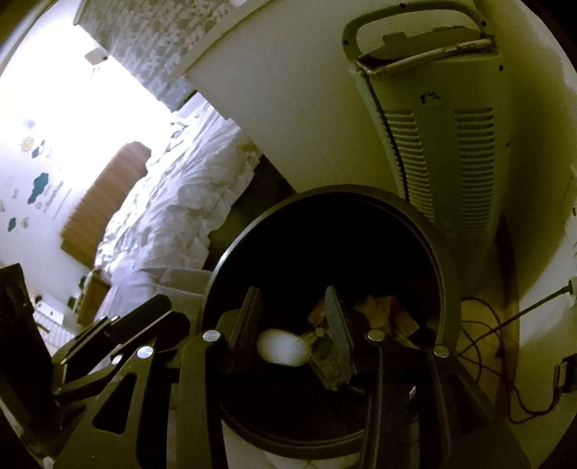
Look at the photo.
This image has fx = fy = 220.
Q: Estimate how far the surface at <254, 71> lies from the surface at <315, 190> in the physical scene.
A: I'd say 28.5 centimetres.
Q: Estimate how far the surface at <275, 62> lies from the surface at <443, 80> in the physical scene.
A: I'd say 29.4 centimetres.
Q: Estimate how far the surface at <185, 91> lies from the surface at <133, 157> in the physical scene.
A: I'd say 117.3 centimetres.
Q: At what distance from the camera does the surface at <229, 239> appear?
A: I'd estimate 70.7 centimetres.
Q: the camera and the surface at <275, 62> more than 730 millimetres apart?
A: no
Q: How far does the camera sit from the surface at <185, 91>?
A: It's 151.3 centimetres away.
